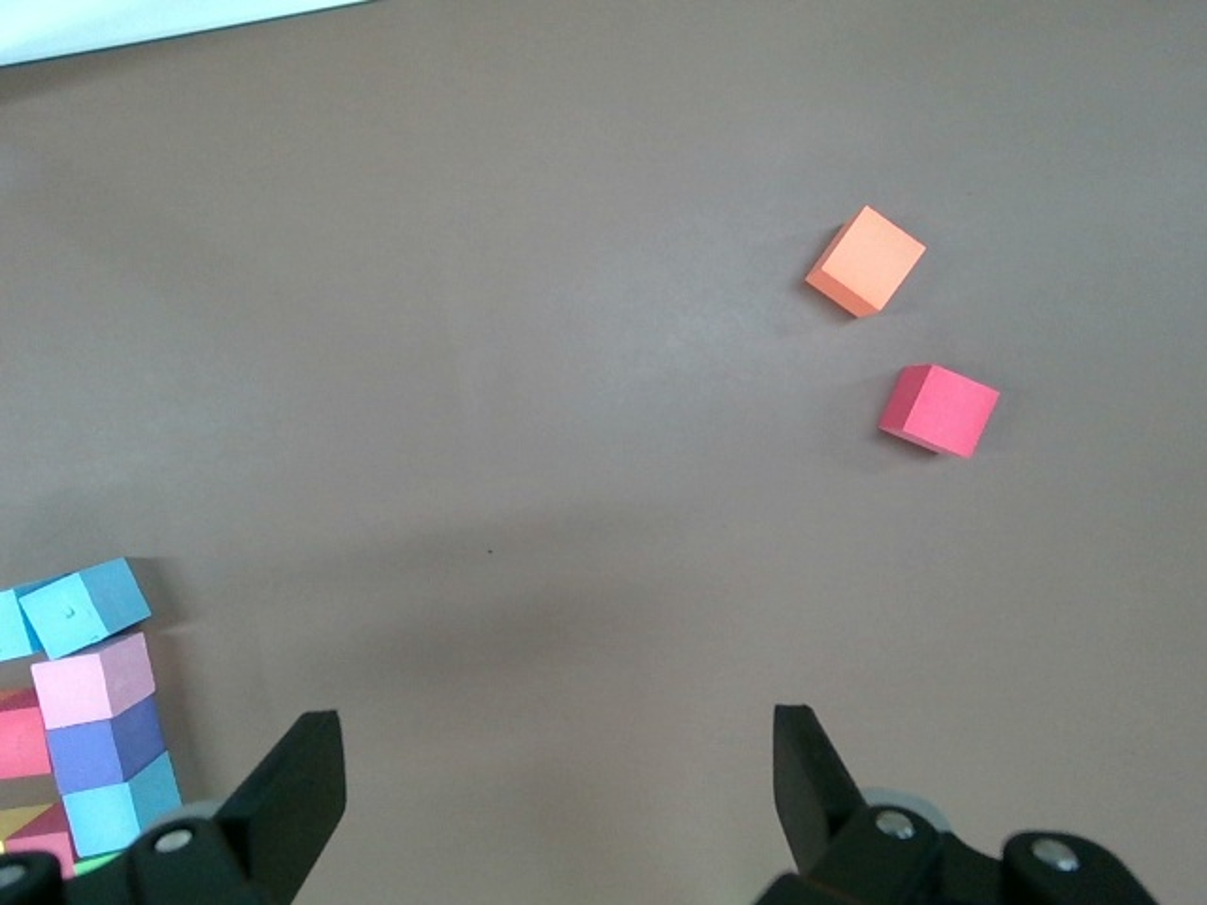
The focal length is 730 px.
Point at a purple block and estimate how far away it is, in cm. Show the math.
Location: (102, 753)
Opposite edges: (98, 721), (120, 784)
Span in pixels = sqrt((120 - 98)^2 + (784 - 721)^2) = 67 px
Actual span ≈ 5.9 cm
Distance from the camera = focal length * actual span / span in pixels = 730 * 5.9 / 67 = 64.3 cm
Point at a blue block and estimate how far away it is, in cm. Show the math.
Location: (78, 611)
Opposite edges: (72, 575), (98, 642)
Span in pixels = sqrt((98 - 72)^2 + (642 - 575)^2) = 72 px
Actual span ≈ 6.2 cm
Distance from the camera = focal length * actual span / span in pixels = 730 * 6.2 / 72 = 62.9 cm
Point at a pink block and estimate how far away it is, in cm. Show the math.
Location: (936, 410)
Opposite edges: (895, 391), (983, 428)
Span in pixels = sqrt((983 - 895)^2 + (428 - 391)^2) = 95 px
Actual span ≈ 7.8 cm
Distance from the camera = focal length * actual span / span in pixels = 730 * 7.8 / 95 = 59.9 cm
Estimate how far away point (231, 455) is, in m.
0.676
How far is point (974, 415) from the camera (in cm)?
60.0
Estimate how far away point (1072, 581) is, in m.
0.665
